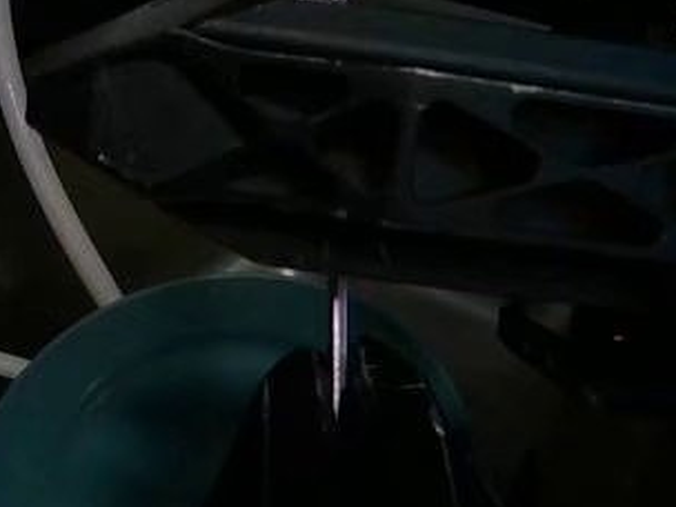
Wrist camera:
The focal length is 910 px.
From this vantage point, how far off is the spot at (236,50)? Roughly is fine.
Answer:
9 centimeters
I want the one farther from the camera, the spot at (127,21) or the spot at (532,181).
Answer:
the spot at (127,21)
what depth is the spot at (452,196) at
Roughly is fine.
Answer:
9 centimeters
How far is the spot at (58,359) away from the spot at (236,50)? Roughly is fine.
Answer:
28 centimeters
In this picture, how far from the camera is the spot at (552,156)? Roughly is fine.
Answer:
9 centimeters
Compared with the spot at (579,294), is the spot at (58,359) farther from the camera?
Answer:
yep
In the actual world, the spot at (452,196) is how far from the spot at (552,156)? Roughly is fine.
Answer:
1 centimeter
